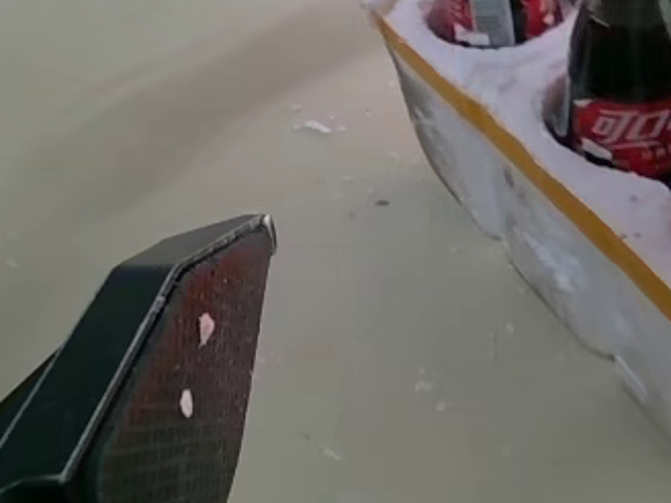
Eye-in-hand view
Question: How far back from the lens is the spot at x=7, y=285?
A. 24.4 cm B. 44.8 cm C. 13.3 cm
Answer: B.

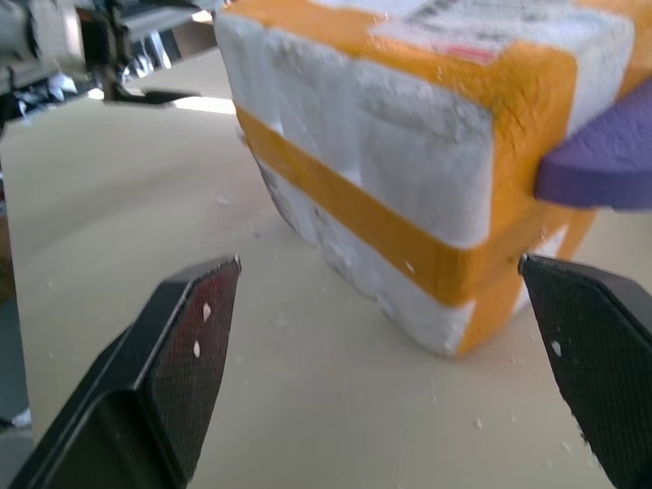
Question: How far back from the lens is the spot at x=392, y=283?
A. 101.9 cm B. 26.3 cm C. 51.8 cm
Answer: B.

